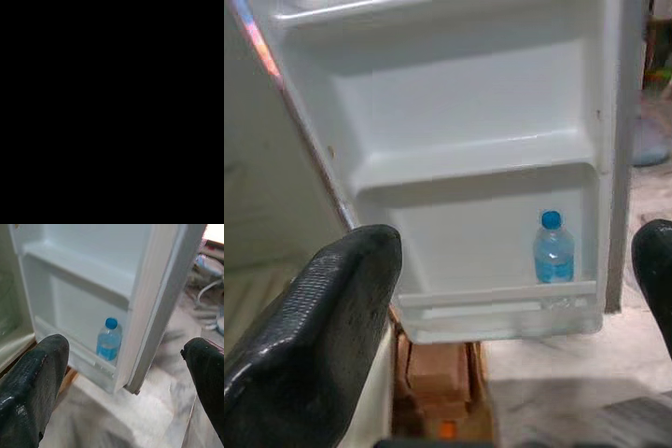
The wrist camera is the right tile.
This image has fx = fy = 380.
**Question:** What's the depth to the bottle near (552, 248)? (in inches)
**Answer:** Approximately 21.9 inches

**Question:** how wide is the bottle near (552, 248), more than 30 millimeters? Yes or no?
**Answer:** Yes

